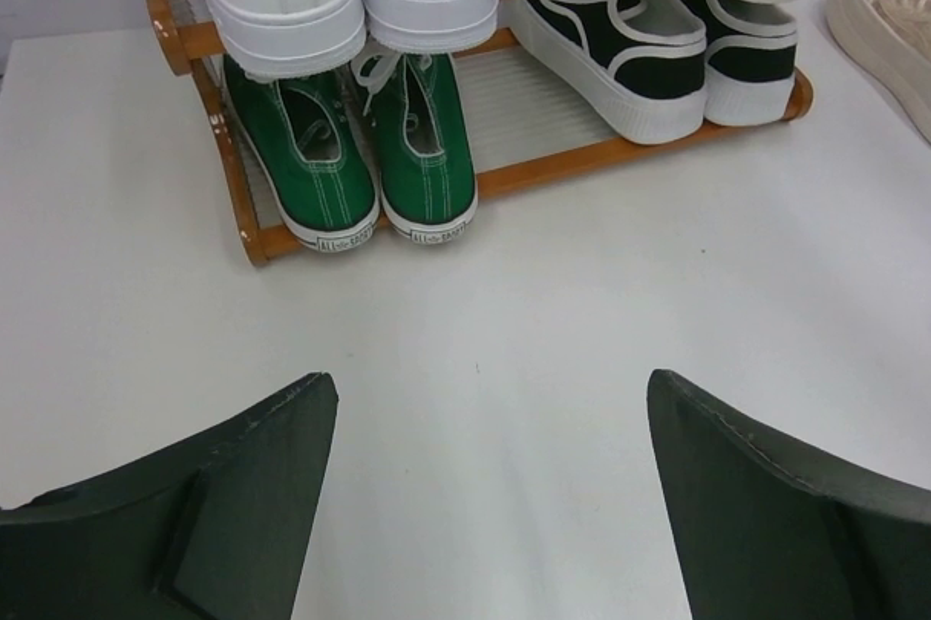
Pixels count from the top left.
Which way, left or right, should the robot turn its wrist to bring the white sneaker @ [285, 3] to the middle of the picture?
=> left
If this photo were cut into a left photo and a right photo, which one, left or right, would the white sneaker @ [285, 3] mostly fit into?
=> left
